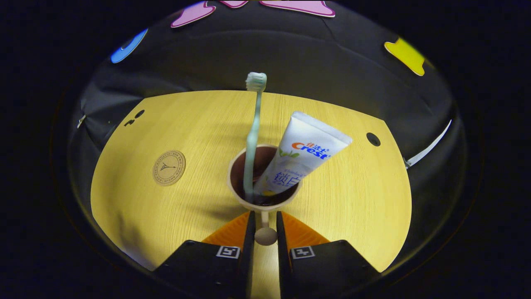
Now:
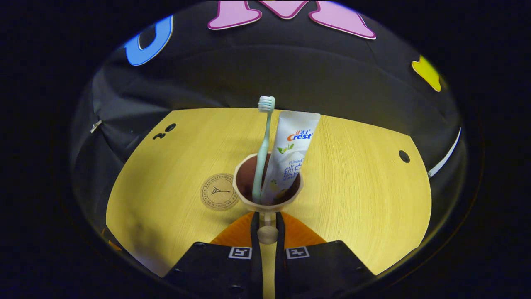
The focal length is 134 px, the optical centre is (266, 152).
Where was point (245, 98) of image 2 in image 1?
[207, 82]
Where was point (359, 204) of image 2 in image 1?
[312, 183]
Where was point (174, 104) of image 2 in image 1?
[145, 92]
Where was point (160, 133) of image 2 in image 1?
[130, 119]
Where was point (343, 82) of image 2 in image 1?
[300, 61]
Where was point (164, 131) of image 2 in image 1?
[134, 117]
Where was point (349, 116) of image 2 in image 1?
[310, 96]
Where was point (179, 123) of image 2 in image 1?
[148, 110]
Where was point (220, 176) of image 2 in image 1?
[173, 153]
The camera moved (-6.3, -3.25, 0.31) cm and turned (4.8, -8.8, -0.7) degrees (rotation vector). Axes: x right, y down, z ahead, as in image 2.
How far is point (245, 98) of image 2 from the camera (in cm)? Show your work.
Match in image 1: (207, 82)
Lens distortion: too large to triangulate
Estimated depth ~ 35.4 cm
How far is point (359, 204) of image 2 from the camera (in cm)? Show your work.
Match in image 1: (312, 183)
Lens distortion: too large to triangulate
Estimated depth ~ 18.2 cm
